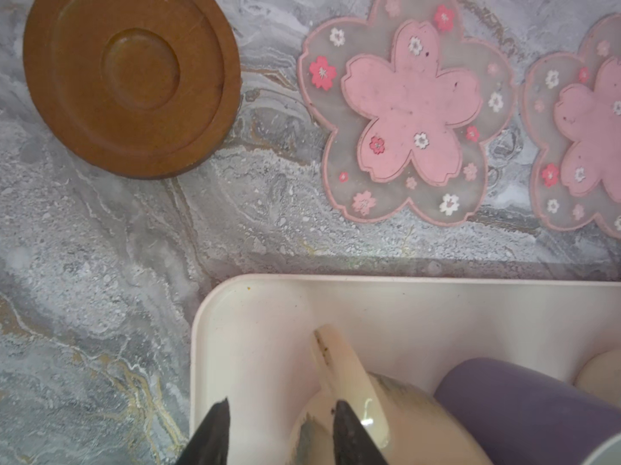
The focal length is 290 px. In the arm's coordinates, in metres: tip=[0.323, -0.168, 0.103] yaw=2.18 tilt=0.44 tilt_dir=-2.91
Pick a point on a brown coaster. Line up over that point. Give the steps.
Brown coaster: at (131, 84)
Going straight down, the gripper lands at: (254, 329)
Gap right in the image ≈ -0.067 m
Gap up in the image ≈ 0.133 m
Image right, in the arm's axes = (cos(yaw), sin(yaw)) = (cos(2.18), sin(2.18)) = (-0.572, 0.820)
Image up, in the arm's axes = (-sin(yaw), cos(yaw)) = (-0.820, -0.572)
Move = gap right × image right + gap up × image up = -0.067 × (-0.572, 0.820) + 0.133 × (-0.820, -0.572) = (-0.071, -0.131) m
New position = tip + move = (0.323, -0.168) + (-0.071, -0.131) = (0.252, -0.299) m
Distance to move = √((-0.071)² + (-0.131)²) = 0.149 m
Lined up to begin with (within 0.02 m)? 0.149 ≥ 0.02, so no
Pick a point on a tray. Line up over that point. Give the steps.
Tray: at (452, 311)
Going straight down, the gripper lands at: (254, 329)
Gap right in the image ≈ 0.140 m
Gap up in the image ≈ 0.006 m
Image right, in the arm's axes = (cos(yaw), sin(yaw)) = (cos(2.18), sin(2.18)) = (-0.572, 0.820)
Image up, in the arm's axes = (-sin(yaw), cos(yaw)) = (-0.820, -0.572)
Move = gap right × image right + gap up × image up = 0.140 × (-0.572, 0.820) + 0.006 × (-0.820, -0.572) = (-0.085, 0.111) m
New position = tip + move = (0.323, -0.168) + (-0.085, 0.111) = (0.238, -0.057) m
Distance to move = √((-0.085)² + 0.111²) = 0.140 m
Lined up to begin with (within 0.02 m)? 0.140 ≥ 0.02, so no
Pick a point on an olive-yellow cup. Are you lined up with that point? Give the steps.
Olive-yellow cup: at (429, 454)
Going straight down, the gripper lands at: (254, 329)
Gap right in the image ≈ 0.061 m
Gap up in the image ≈ -0.024 m
Image right, in the arm's axes = (cos(yaw), sin(yaw)) = (cos(2.18), sin(2.18)) = (-0.572, 0.820)
Image up, in the arm's axes = (-sin(yaw), cos(yaw)) = (-0.820, -0.572)
Move = gap right × image right + gap up × image up = 0.061 × (-0.572, 0.820) + (-0.024) × (-0.820, -0.572) = (-0.015, 0.064) m
New position = tip + move = (0.323, -0.168) + (-0.015, 0.064) = (0.308, -0.104) m
Distance to move = √((-0.015)² + 0.064²) = 0.066 m
Lined up (within 0.02 m)? 0.066 ≥ 0.02, so no
